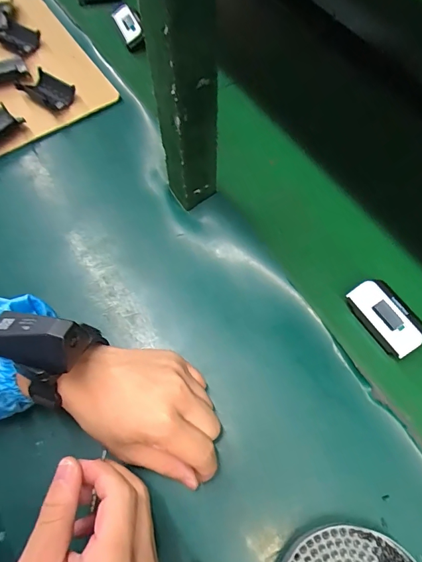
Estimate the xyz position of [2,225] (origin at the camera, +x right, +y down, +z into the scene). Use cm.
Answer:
(-25.7, -6.8, 48.1)

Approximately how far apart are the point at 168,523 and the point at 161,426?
0.101 m

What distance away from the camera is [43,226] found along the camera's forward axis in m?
0.479

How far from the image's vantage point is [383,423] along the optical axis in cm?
33.5

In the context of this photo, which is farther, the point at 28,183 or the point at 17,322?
the point at 28,183

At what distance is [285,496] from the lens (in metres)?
0.328

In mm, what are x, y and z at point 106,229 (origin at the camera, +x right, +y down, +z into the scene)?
(-123, -60, 459)

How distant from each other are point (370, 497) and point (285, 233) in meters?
0.365

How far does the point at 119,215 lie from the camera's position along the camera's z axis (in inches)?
18.33

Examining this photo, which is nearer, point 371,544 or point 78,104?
point 371,544

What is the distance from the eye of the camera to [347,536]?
296 millimetres

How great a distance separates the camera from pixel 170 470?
0.307 m

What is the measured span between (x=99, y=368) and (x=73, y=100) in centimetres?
41.3

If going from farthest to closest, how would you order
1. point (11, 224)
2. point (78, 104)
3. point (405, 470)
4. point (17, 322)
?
1. point (78, 104)
2. point (11, 224)
3. point (405, 470)
4. point (17, 322)

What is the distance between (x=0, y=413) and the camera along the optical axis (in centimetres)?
32.8

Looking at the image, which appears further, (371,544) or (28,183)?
(28,183)

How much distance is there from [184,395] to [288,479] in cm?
12.6

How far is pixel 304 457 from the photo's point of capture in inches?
13.30

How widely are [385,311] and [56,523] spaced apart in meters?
0.314

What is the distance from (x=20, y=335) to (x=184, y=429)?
0.134 m

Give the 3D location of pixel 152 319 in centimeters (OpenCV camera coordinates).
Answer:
(-5.9, 3.8, 39.2)

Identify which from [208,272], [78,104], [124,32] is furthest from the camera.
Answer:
[124,32]

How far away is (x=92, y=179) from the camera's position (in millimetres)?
507
